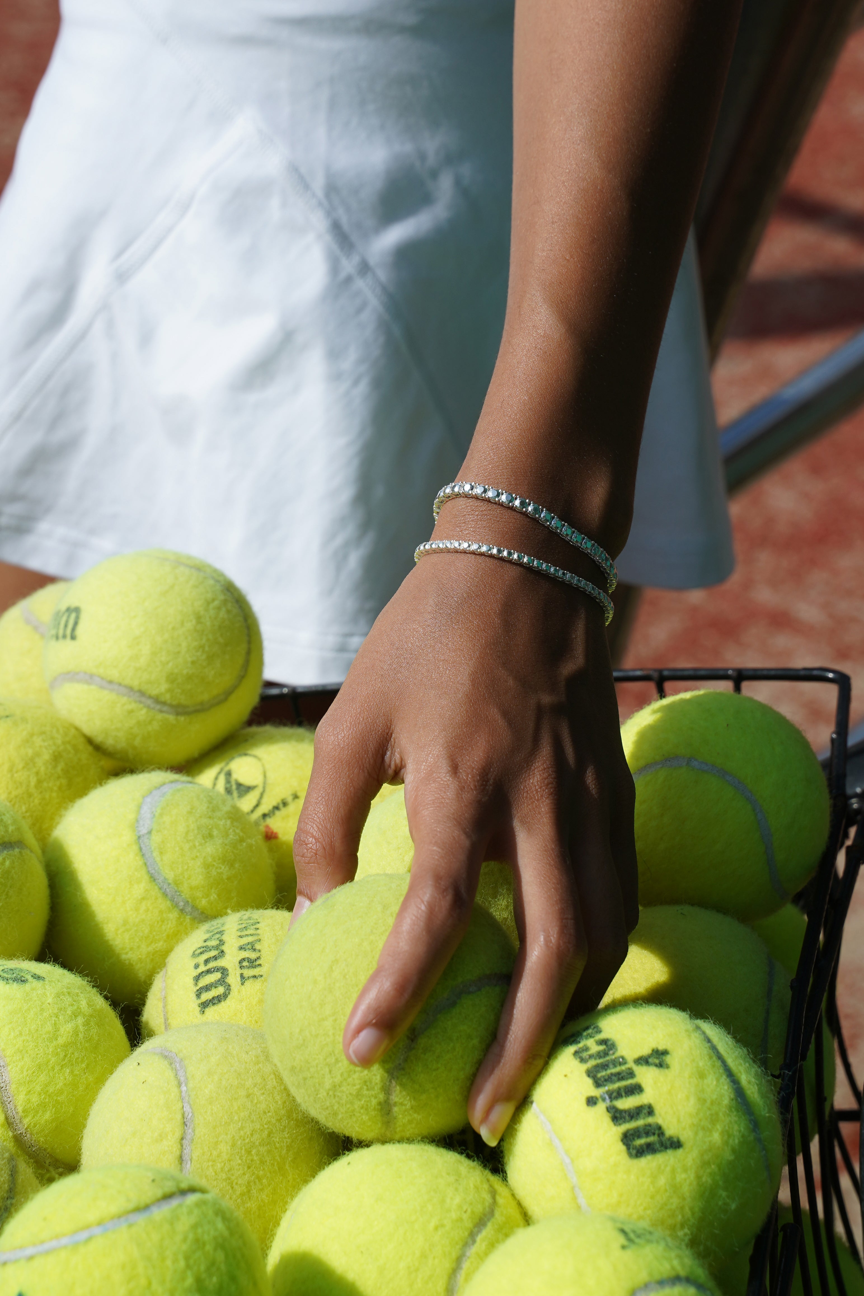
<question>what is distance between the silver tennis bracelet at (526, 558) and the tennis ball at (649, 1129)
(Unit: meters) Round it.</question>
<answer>It comes to 0.15 meters.</answer>
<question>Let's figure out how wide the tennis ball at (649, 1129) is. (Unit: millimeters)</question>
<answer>About 66 millimeters across.</answer>
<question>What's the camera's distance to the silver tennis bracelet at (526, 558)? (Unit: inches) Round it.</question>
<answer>Approximately 19 inches.</answer>
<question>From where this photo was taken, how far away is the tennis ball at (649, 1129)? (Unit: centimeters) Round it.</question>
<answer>Around 43 centimeters.</answer>
